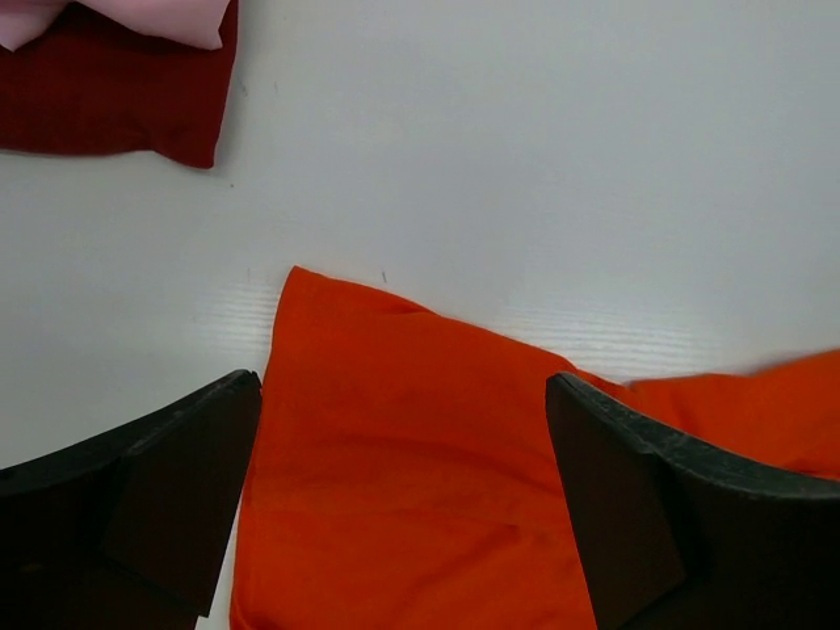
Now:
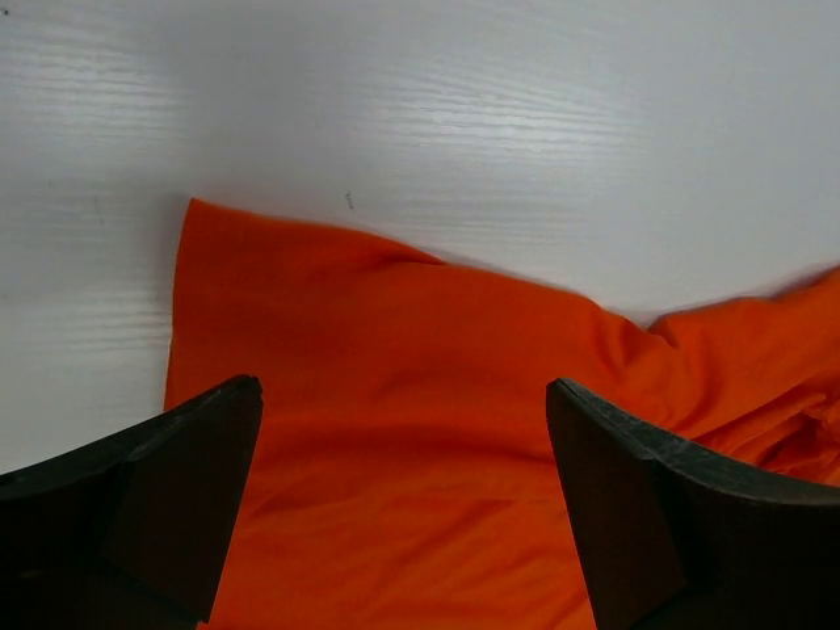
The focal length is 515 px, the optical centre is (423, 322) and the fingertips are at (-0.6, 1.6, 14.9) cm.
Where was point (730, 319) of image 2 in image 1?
[699, 386]
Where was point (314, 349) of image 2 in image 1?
[353, 372]
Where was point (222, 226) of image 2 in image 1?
[307, 283]
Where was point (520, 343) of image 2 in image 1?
[508, 382]
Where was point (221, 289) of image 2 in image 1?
[300, 325]
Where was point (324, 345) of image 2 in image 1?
[361, 370]
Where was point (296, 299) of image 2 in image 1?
[344, 334]
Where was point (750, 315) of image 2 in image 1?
[719, 385]
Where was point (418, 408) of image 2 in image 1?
[431, 428]
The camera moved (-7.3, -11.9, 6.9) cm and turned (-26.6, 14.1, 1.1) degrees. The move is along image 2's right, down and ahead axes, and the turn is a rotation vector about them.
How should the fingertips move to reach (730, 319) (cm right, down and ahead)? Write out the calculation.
Match in image 1: (699, 386)
Lens distortion: small
Without the rotation = (699, 386) rotated by (26.6, -14.1, -1.1) degrees = (559, 140)
Parallax in y = 140 - 319 = -179 px
Pixels from centre = 140 - 322 = -182 px
Depth = (focal length * move down - pixels from centre * move ahead) / parallax = (515 * (-11.9) - (-182) * 6.9) / (-179) = (-6128.5 - (-1255.8)) / (-179) = -4872.7 / (-179) = 27.2 cm
Right of the camera: about 16.4 cm
Down from the camera: about -0.2 cm
Offset = (right, down, depth) - fingertips = (16.4, -0.2, 27.2) - (-0.6, 1.6, 14.9) = (17.0, -1.8, 12.3) cm
Would the fingertips close on that exact spot? no
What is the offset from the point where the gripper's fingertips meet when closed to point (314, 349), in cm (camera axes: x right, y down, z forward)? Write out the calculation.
Match in image 1: (353, 372)
Lens distortion: small
Without the rotation = (353, 372) rotated by (26.6, -14.1, -1.1) degrees = (203, 120)
Parallax in y = 120 - 349 = -229 px
Pixels from centre = 120 - 322 = -202 px
Depth = (focal length * move down - pixels from centre * move ahead) / parallax = (515 * (-11.9) - (-202) * 6.9) / (-229) = (-6128.5 - (-1393.8)) / (-229) = -4734.7 / (-229) = 20.7 cm
Right of the camera = (x - centre x) * depth / focal length = (314 - 423) * 20.7 / 515 = -4.4 cm
Down from the camera = (y - centre y) * depth / focal length = (349 - 322) * 20.7 / 515 = 1.1 cm
Offset = (right, down, depth) - fingertips = (-4.4, 1.1, 20.7) - (-0.6, 1.6, 14.9) = (-3.8, -0.5, 5.8) cm
Would the fingertips close on that exact spot? no
